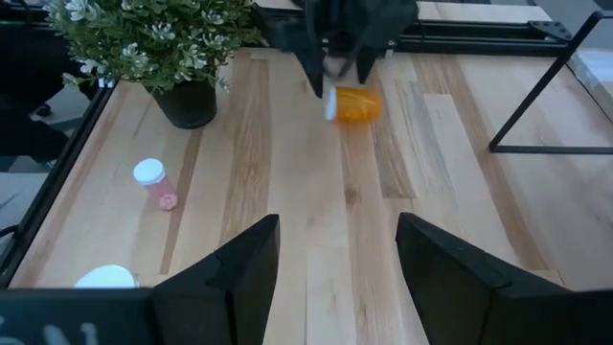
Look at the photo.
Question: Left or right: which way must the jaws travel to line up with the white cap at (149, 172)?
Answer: Left.

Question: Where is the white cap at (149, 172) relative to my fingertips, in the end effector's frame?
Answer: Left: 16.3 cm; down: 4.5 cm; forward: 17.6 cm.

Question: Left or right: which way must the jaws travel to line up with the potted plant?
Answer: Left.

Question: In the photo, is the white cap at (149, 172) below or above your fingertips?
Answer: Above.

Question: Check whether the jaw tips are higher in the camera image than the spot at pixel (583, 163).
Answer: No.

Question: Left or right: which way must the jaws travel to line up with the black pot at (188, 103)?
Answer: Left.

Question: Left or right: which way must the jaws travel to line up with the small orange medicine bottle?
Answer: Right.

